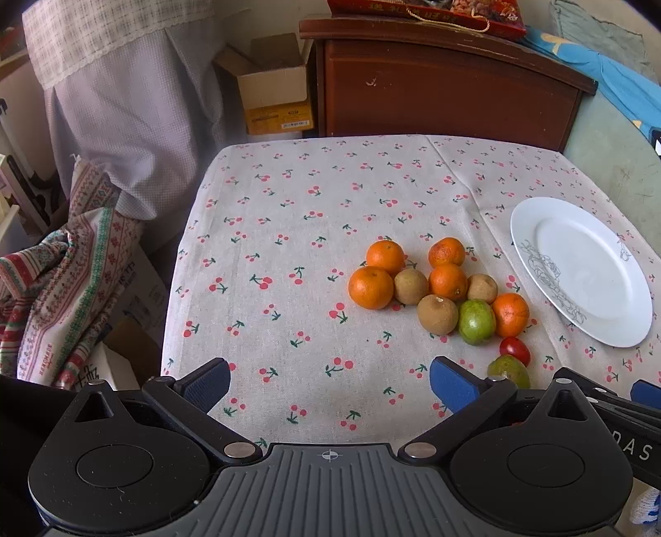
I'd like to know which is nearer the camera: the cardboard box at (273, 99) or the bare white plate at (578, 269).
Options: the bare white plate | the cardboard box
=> the bare white plate
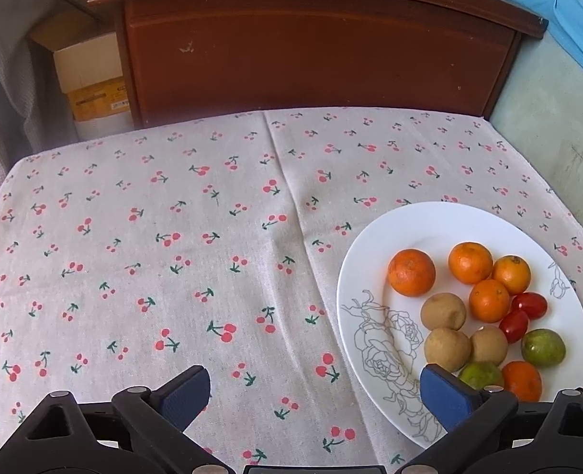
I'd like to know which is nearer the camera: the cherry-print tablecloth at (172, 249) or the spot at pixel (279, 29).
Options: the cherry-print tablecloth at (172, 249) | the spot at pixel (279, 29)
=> the cherry-print tablecloth at (172, 249)
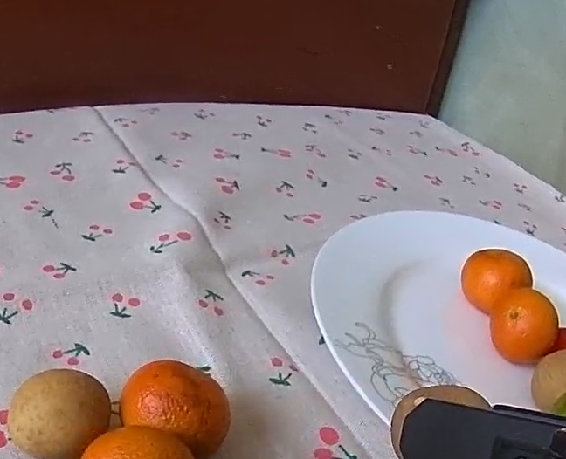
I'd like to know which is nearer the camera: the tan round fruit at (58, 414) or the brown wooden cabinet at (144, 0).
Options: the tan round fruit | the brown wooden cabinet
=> the tan round fruit
